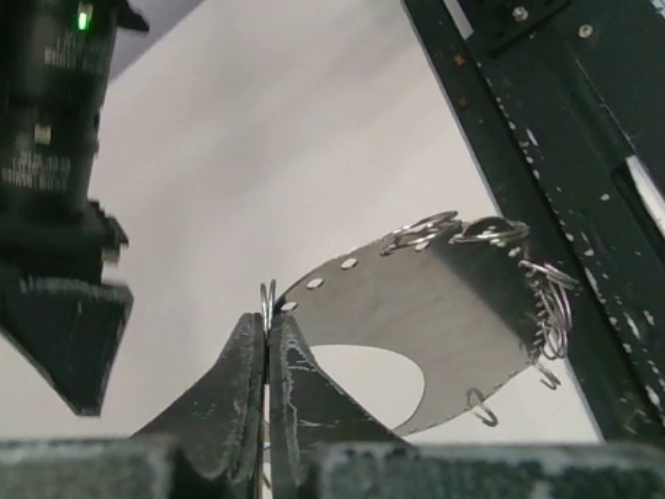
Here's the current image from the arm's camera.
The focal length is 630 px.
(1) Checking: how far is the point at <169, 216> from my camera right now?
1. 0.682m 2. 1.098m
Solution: 1.
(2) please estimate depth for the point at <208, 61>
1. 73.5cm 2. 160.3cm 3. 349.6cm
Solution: 1.
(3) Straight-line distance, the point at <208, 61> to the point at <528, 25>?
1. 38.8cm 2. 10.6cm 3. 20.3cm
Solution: 1.
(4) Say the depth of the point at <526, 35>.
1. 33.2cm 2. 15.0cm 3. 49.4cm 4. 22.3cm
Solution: 3.
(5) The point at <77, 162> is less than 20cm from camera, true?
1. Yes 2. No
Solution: 2.
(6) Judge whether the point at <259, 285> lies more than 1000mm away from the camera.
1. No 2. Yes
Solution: 1.
